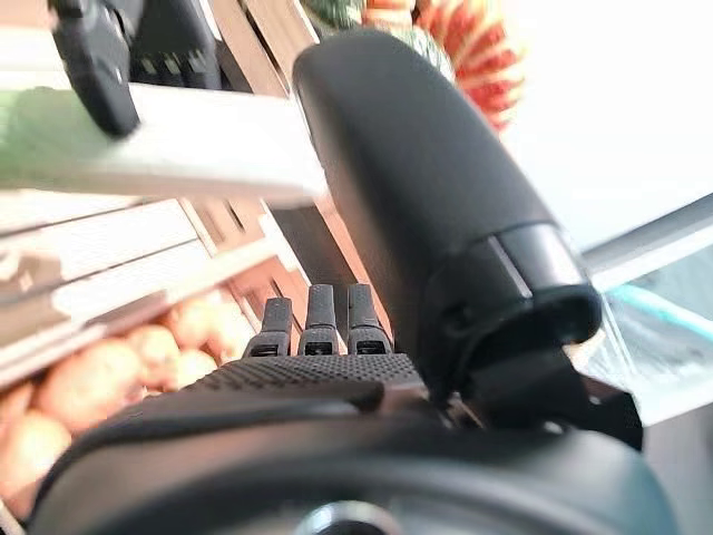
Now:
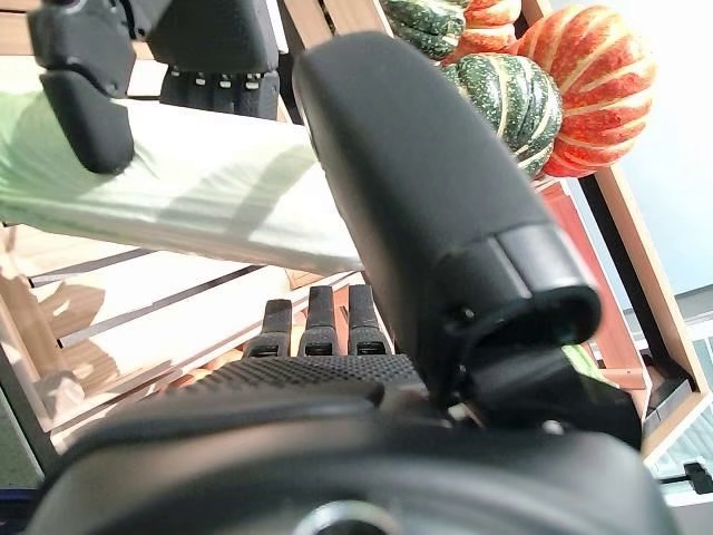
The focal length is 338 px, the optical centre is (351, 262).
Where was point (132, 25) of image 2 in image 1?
moved
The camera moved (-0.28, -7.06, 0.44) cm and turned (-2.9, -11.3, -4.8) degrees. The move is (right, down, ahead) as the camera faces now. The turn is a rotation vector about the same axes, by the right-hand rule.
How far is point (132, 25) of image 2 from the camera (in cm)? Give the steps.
Same point in image 1: it moved, so can't triangulate
Estimated depth ~ 13.9 cm
